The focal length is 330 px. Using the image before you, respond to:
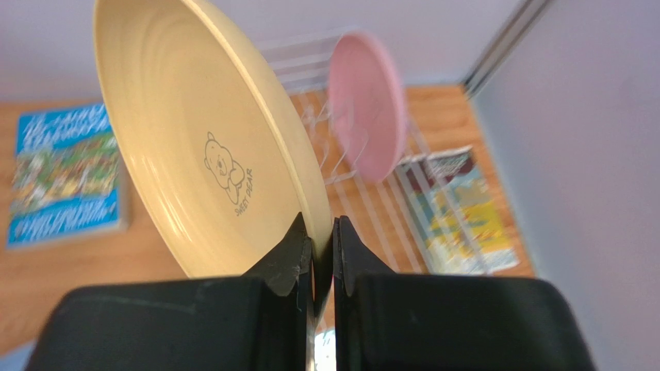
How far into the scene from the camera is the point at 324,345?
425 mm

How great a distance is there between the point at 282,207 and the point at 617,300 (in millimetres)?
515

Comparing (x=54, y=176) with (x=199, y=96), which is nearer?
(x=199, y=96)

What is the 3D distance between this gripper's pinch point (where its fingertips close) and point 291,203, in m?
0.02

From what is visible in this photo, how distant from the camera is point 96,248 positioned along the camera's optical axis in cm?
43.8

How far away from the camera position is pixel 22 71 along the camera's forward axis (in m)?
0.47

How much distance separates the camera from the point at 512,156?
58.5 cm

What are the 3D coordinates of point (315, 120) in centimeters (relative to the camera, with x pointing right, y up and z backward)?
(-1.8, 10.9, -56.4)

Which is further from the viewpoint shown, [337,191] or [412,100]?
[412,100]

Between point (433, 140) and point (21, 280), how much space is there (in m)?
0.62

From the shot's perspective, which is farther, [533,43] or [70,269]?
[533,43]

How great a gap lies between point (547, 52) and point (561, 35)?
0.095 ft

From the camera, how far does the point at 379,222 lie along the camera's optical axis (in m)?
0.51

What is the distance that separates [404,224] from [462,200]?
3.90 inches

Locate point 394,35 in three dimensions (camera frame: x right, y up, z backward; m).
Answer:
(0.110, 0.239, -0.532)

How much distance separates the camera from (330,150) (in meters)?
0.55

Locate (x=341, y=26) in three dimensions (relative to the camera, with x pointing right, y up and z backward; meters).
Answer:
(0.023, 0.237, -0.495)

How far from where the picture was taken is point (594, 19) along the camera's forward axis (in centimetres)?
42.8

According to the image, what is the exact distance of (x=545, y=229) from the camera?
0.53m

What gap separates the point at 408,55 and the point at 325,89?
0.16m

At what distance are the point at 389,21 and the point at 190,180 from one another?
0.42 metres

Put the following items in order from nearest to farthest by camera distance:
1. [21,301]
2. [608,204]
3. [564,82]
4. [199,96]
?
[199,96] < [21,301] < [608,204] < [564,82]

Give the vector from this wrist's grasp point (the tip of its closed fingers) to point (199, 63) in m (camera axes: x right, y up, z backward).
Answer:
(-0.062, 0.077, -0.015)

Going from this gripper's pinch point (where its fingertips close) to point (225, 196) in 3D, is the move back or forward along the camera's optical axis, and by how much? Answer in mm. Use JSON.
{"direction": "forward", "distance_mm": 54}

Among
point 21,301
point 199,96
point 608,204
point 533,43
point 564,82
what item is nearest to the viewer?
point 199,96

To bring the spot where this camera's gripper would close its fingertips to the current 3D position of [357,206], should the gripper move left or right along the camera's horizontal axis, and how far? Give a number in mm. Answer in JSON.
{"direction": "right", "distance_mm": 49}

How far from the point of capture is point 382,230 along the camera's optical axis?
502mm
